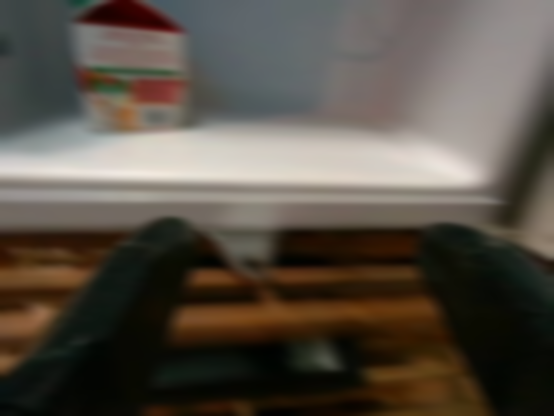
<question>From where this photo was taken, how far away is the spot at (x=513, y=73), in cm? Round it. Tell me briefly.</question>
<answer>Around 23 cm.</answer>
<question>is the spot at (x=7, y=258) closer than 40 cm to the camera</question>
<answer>yes</answer>
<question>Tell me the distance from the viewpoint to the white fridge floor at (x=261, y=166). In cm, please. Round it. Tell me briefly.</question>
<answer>About 24 cm.</answer>
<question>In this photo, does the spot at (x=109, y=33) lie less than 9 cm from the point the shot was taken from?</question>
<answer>no</answer>
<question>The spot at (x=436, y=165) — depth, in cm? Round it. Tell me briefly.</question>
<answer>Roughly 27 cm.</answer>
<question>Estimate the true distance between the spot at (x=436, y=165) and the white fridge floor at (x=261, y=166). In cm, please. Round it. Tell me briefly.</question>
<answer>14 cm or so.</answer>
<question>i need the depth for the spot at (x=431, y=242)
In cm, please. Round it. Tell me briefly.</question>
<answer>9 cm, roughly.</answer>
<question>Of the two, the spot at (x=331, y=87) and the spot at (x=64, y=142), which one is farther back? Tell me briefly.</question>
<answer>The spot at (x=331, y=87) is further away.</answer>
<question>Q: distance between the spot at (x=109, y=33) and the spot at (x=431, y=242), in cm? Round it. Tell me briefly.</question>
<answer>I get 24 cm.</answer>
